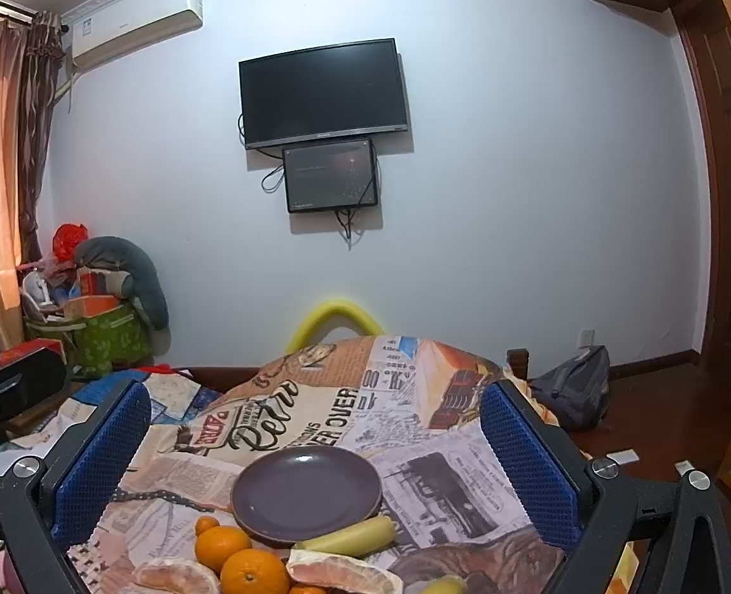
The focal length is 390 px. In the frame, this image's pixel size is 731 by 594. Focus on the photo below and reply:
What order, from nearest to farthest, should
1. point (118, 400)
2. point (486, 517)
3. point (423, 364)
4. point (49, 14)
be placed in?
point (118, 400) < point (486, 517) < point (423, 364) < point (49, 14)

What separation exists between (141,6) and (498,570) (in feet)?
7.967

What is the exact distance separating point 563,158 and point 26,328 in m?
2.741

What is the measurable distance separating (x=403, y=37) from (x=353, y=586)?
1891mm

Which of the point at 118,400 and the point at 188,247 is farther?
the point at 188,247

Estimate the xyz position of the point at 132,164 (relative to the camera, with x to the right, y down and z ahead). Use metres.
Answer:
(-1.187, -0.680, 1.691)

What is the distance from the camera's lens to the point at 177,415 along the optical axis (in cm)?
105.0

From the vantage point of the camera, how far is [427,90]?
156.1 cm

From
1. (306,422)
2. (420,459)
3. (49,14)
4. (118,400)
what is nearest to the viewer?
(118,400)

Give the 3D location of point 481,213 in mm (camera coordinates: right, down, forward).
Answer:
(521, -360, 1668)

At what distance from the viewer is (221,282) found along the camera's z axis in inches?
70.62

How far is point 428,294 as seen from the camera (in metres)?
1.758

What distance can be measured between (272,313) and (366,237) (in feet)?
1.845

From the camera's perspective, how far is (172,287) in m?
1.809

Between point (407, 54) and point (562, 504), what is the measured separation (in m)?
1.846

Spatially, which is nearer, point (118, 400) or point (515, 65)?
point (118, 400)

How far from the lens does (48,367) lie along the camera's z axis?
0.203 metres

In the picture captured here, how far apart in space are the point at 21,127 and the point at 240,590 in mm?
2406

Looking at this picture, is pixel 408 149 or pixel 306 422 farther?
pixel 408 149

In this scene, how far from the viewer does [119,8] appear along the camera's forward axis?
4.489ft

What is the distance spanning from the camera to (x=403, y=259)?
68.10 inches

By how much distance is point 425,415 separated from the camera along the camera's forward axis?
699mm

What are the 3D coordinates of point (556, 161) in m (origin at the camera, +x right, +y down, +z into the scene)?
(0.900, -0.602, 1.594)
